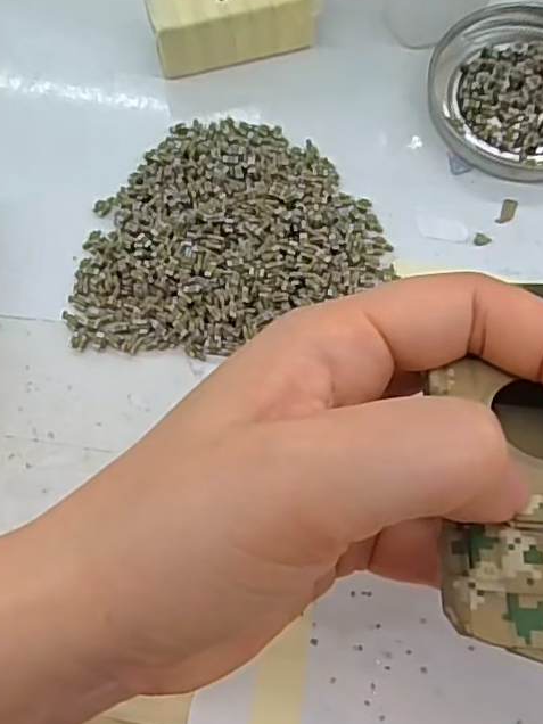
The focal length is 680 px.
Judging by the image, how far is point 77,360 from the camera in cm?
24.8

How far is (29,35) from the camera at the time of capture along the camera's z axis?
0.985ft

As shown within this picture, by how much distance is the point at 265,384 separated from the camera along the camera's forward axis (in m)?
0.136

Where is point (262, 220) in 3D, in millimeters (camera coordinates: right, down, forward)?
(-4, -53, 260)

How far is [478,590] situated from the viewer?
4.96 inches

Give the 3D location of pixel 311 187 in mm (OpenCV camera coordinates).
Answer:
(15, -67, 267)

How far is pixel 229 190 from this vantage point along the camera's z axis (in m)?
0.266

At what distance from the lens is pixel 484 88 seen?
284 mm

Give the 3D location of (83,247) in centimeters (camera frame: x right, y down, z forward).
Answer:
(-7.2, -4.3, 26.3)

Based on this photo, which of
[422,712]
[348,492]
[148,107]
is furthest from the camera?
[148,107]

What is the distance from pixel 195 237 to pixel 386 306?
0.403 ft

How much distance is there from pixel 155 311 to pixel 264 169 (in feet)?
0.238

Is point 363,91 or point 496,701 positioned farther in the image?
point 363,91

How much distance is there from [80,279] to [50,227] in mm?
28

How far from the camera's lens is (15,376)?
0.245 meters

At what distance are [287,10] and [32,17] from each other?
0.370ft

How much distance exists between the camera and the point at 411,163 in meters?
0.278

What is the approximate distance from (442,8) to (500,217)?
88mm

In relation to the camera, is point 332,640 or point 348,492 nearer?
point 348,492

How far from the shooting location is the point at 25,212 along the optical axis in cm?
26.8

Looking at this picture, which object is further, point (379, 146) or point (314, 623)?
point (379, 146)

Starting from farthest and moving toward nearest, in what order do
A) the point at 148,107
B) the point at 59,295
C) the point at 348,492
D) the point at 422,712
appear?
the point at 148,107, the point at 59,295, the point at 422,712, the point at 348,492
